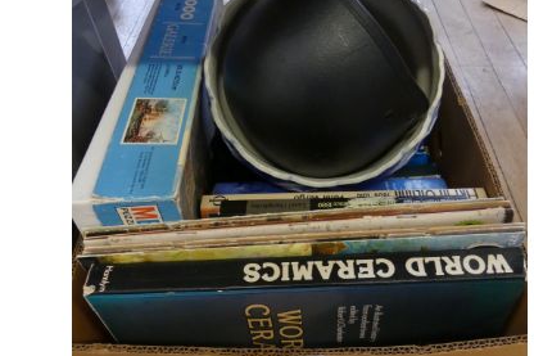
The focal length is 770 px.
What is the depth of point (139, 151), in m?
0.580
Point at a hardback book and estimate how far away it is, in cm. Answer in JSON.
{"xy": [311, 298], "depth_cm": 52.3}
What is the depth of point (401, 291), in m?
0.522
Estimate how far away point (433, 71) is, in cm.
62.6
